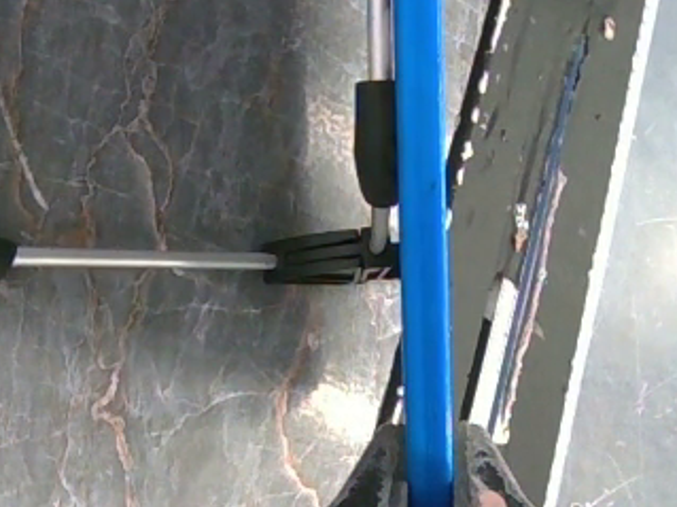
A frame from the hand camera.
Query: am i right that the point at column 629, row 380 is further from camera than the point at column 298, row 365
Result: yes
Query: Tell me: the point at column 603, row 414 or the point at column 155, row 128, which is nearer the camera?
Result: the point at column 155, row 128
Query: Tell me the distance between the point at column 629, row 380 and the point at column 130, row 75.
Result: about 0.324 m
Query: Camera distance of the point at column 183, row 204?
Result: about 0.284 m
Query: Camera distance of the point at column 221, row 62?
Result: about 0.297 m
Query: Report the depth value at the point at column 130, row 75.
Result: about 0.273 m
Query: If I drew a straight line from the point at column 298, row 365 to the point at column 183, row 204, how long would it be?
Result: about 0.069 m
